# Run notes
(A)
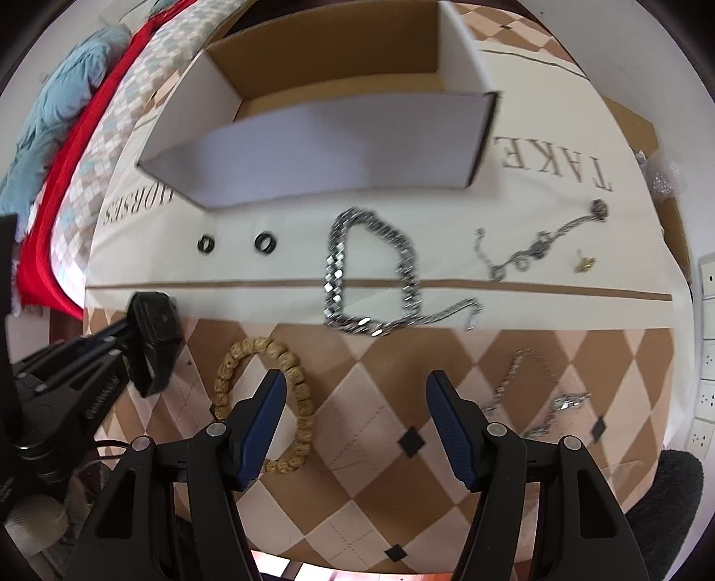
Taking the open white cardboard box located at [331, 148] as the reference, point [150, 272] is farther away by 6.6 cm.
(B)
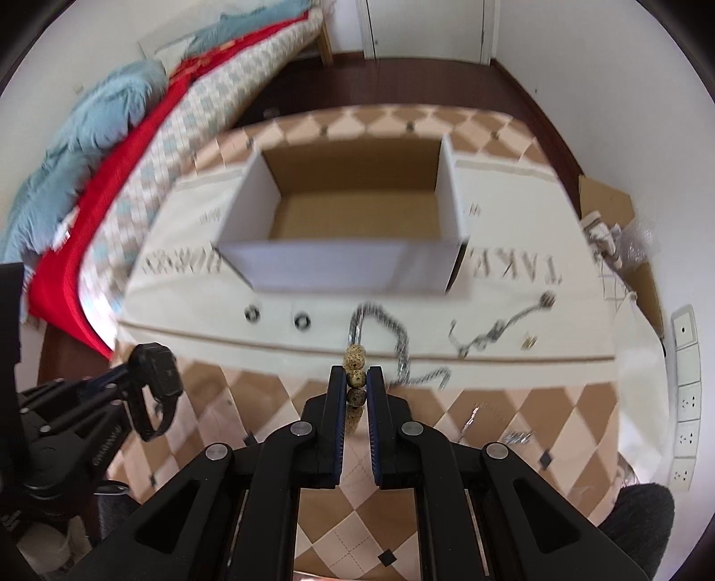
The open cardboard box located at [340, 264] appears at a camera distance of 19.6 cm.
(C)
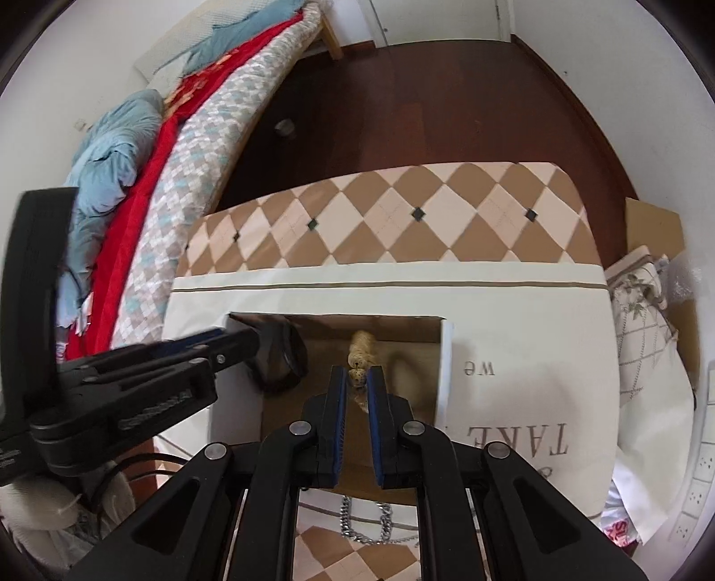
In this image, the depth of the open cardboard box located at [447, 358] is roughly 15.6 cm.
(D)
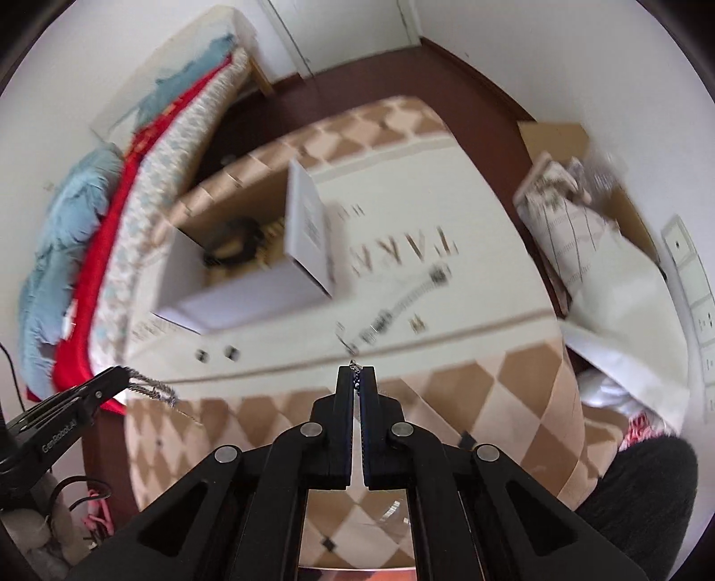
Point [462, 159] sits 26.4 cm from the camera.
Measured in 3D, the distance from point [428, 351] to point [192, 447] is 27.6 cm.
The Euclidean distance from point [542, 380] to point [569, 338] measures 37.5 cm.
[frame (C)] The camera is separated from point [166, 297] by 42.1 cm.
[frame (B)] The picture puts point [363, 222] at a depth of 25.8 cm.
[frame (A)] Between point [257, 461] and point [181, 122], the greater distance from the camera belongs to point [181, 122].
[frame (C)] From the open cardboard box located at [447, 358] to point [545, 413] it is 12.2 cm.
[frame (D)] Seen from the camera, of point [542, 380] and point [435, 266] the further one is point [435, 266].
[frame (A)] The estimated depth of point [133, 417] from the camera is 17.0 cm.
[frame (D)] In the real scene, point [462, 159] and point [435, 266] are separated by 14.4 cm, point to point.
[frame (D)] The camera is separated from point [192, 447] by 24.2 cm.
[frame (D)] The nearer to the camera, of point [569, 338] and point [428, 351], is point [428, 351].
